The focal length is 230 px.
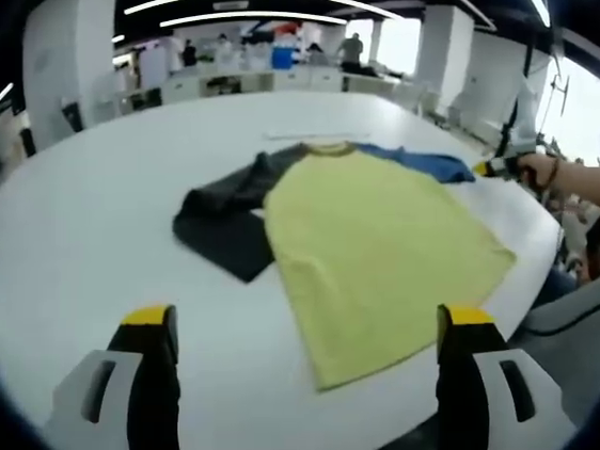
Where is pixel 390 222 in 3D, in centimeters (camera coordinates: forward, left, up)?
(31.5, -13.2, 0.3)

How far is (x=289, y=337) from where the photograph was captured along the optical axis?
19.4 centimetres

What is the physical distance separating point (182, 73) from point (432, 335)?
10.396ft

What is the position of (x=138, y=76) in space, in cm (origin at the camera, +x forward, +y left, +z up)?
(148.8, 167.5, 148.0)

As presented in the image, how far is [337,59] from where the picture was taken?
3.730m

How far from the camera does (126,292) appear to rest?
0.662 ft

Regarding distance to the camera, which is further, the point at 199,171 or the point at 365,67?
the point at 365,67

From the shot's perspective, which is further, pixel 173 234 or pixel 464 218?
pixel 464 218

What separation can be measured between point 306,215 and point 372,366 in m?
0.208

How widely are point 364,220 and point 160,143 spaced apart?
542 millimetres

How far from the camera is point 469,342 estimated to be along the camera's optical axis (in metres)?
0.062

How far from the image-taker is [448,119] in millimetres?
2866

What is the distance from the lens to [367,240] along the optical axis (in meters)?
0.287

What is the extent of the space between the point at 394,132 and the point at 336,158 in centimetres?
32.2

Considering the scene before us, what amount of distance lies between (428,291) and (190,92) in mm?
2406

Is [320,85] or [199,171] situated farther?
[320,85]

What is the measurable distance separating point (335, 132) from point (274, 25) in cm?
619.8

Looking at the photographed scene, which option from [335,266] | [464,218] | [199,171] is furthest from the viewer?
[199,171]

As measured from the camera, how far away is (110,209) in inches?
11.83

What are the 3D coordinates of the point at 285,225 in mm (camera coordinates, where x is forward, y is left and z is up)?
(296, 19, -1)

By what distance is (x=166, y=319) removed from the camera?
0.080m

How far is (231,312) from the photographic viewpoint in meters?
0.207

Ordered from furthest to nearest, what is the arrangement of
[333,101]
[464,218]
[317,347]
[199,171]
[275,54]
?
[275,54], [333,101], [199,171], [464,218], [317,347]
